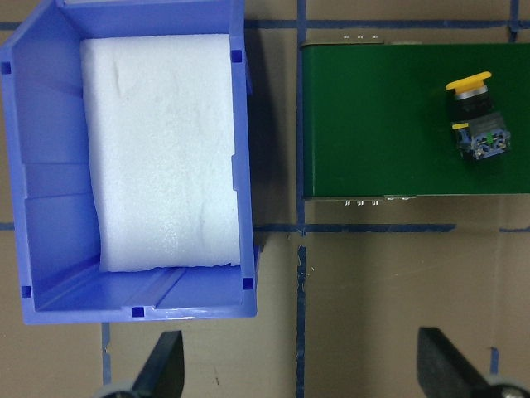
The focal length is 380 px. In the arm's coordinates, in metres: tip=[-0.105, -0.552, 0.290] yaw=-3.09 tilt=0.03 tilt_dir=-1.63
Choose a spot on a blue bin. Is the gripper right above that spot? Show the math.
Blue bin: at (65, 289)
Where the gripper would land: (278, 228)
Gap right in the picture ≈ -0.209 m
Gap up in the picture ≈ -0.041 m
Picture right, in the arm's axes = (cos(yaw), sin(yaw)) = (cos(-3.09), sin(-3.09)) = (-0.999, -0.052)
Picture up, in the arm's axes = (-sin(yaw), cos(yaw)) = (0.052, -0.999)
Move = gap right * picture right + gap up * picture up = -0.209 * (-0.999, -0.052) + (-0.041) * (0.052, -0.999) = (0.207, 0.052) m
New position = tip + move = (-0.105, -0.552) + (0.207, 0.052) = (0.102, -0.500) m
Distance to move = sqrt(0.207^2 + 0.052^2) = 0.213 m
Lined up (within 0.02 m)? 0.213 >= 0.02, so no
